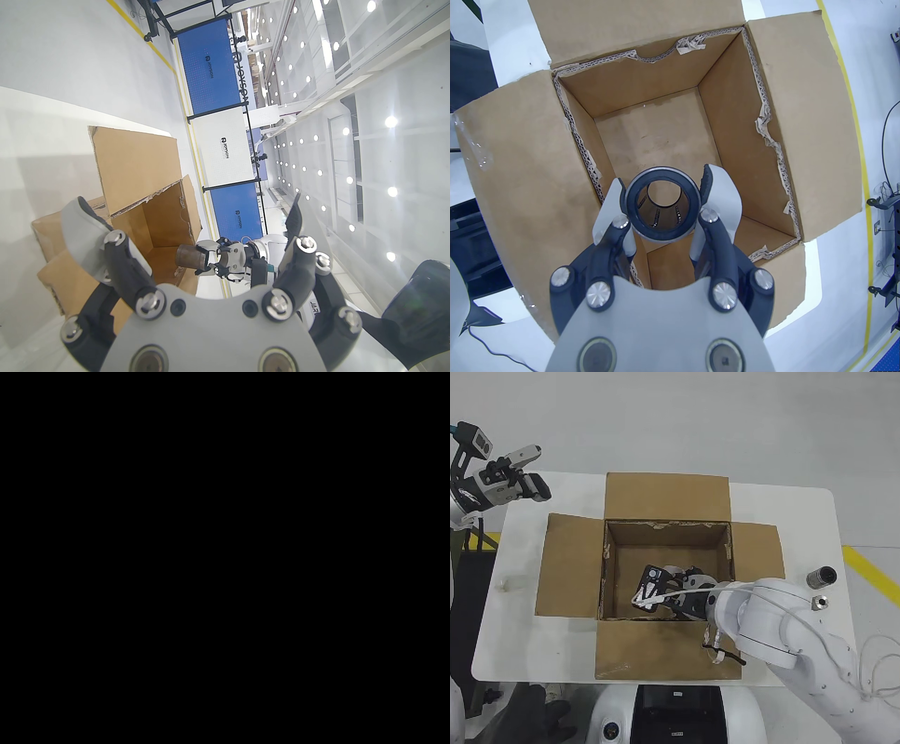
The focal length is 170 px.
From where this photo was taken, how far away is the box near (731, 106)? Round it. Answer: 26 centimetres
From where this photo was taken, how far away is the spot at (782, 84)? Round it. Answer: 20 centimetres
From where this photo was taken, how far away is the spot at (811, 138)? Round it. Answer: 21 centimetres
From where this photo was taken, how far away is the spot at (780, 144)? Round it. Answer: 21 centimetres
From where this photo was taken, how far away is the spot at (784, 218)? Round it. Answer: 24 centimetres
From where this photo was taken, how far away is the spot at (617, 264)? Round it. Answer: 8 centimetres
